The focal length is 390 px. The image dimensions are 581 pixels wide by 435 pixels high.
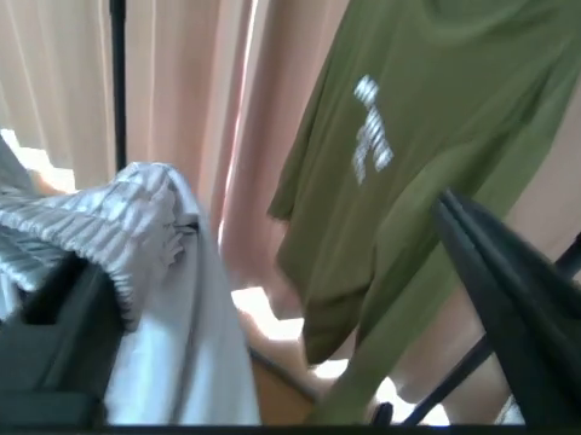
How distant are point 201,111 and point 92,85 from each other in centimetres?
32.5

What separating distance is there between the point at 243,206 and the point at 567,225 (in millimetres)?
619

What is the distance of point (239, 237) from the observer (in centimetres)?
100.9

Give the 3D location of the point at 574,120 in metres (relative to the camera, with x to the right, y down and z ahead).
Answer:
(0.386, -0.133, 0.555)

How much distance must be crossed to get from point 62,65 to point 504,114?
0.96 meters

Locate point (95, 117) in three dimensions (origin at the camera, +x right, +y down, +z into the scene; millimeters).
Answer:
(-496, -253, 966)

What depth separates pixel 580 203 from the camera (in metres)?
0.63

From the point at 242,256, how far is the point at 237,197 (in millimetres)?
208

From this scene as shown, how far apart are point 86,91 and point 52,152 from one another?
309 mm

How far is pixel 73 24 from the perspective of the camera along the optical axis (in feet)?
2.65

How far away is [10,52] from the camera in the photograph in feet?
3.02

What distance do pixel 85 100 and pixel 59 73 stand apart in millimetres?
81

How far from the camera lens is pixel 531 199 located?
644 mm

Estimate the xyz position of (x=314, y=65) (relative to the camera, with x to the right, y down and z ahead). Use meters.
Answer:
(0.039, -0.257, 0.669)

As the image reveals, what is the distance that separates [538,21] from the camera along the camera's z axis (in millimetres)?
265

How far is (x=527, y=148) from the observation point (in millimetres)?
273

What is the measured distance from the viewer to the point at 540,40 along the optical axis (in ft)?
0.86

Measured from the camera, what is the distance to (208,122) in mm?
811
